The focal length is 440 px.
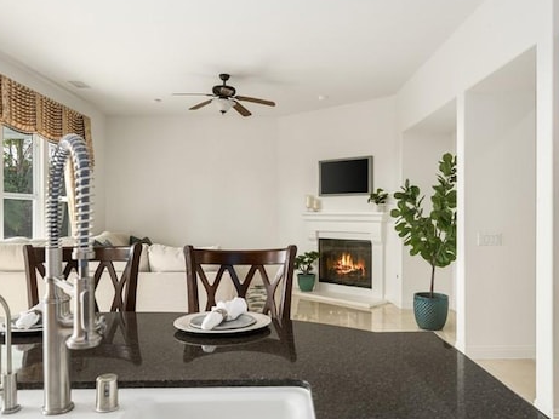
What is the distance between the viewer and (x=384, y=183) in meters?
5.87

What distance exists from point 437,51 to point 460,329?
2.60 m

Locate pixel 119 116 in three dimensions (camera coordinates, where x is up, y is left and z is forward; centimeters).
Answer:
(148, 255, 721)

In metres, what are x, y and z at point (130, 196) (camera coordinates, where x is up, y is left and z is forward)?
(0.20, 2.37, 7.17)

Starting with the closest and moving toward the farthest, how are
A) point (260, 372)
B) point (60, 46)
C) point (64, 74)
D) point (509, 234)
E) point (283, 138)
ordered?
1. point (260, 372)
2. point (509, 234)
3. point (60, 46)
4. point (64, 74)
5. point (283, 138)

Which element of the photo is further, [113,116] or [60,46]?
[113,116]

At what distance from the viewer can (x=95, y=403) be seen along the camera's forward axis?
799 millimetres

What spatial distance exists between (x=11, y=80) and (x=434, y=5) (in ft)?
13.5

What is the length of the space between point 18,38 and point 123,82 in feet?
4.53

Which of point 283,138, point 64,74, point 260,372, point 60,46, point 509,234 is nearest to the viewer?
point 260,372

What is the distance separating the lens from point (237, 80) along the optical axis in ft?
16.9

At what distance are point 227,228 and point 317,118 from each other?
2.23 metres

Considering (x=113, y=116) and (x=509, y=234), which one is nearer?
(x=509, y=234)

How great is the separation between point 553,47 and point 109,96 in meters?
5.23

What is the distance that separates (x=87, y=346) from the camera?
2.22 feet

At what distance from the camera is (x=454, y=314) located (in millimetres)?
5151

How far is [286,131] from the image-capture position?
700 centimetres

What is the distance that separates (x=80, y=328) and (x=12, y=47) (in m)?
4.56

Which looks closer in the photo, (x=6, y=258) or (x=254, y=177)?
(x=6, y=258)

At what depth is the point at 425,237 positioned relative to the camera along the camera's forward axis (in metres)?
4.39

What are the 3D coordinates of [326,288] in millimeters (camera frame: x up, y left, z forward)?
(-1181, -711, 6529)

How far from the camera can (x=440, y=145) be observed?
17.8ft

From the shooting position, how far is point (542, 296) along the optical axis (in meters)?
2.52
